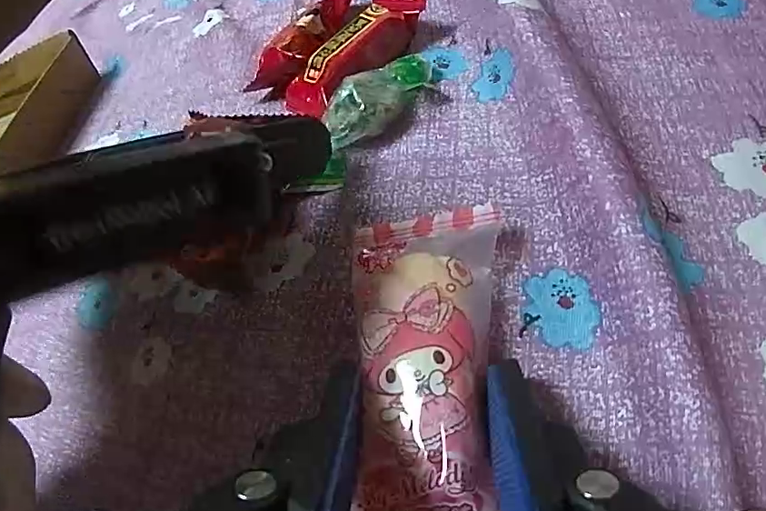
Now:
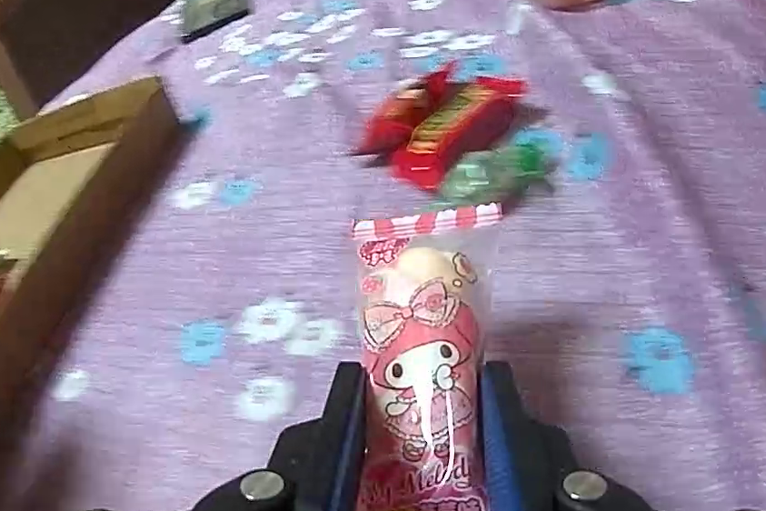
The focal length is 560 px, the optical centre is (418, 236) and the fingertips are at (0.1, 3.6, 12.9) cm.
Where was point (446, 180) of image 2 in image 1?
[331, 108]
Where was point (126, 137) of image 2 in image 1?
[35, 96]
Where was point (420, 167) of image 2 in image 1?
[313, 98]
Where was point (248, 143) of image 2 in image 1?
[156, 89]
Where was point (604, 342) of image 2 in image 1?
[502, 287]
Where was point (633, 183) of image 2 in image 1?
[540, 101]
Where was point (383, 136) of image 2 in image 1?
[278, 68]
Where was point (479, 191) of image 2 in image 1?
[364, 117]
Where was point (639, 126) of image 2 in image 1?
[548, 36]
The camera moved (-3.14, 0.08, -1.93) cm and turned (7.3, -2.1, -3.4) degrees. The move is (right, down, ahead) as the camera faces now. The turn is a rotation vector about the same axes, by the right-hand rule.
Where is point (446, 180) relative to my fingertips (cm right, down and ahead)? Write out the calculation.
Same point in image 1: (331, 108)
Lens distortion: small
Corrected for the turn = (331, 108) rotated by (-7.3, 2.1, 3.4) degrees = (359, 178)
Parallax in x = 359 − 446 = -87 px
Pixels from centre = 359 − 418 = -59 px
Depth = (focal length × move right − pixels from centre × move ahead) / parallax = (560 × (-3.14) − (-59) × (-1.93)) / (-87) = (-1758.4 − 113.87) / (-87) = -1872.27 / (-87) = 21.5 cm
Right of the camera = (x − centre x) × depth / focal length = (446 − 418) × 21.5 / 560 = 1.1 cm
Down from the camera = (y − centre y) × depth / focal length = (180 − 236) × 21.5 / 560 = -2.1 cm
Offset = (right, down, depth) − fingertips = (1.1, -2.1, 21.5) − (0.1, 3.6, 12.9) = (1.0, -5.7, 8.6) cm
Would closing now pinch that exact spot? no
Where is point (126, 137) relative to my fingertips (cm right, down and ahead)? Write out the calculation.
Same point in image 1: (35, 96)
Lens distortion: too large to triangulate
Depth ≈ 29.3 cm
Right of the camera ≈ -17.1 cm
Down from the camera ≈ -5.8 cm
Offset = (right, down, depth) − fingertips = (-17.1, -5.8, 29.3) − (0.1, 3.6, 12.9) = (-17.2, -9.4, 16.4) cm
Would closing now pinch that exact spot? no
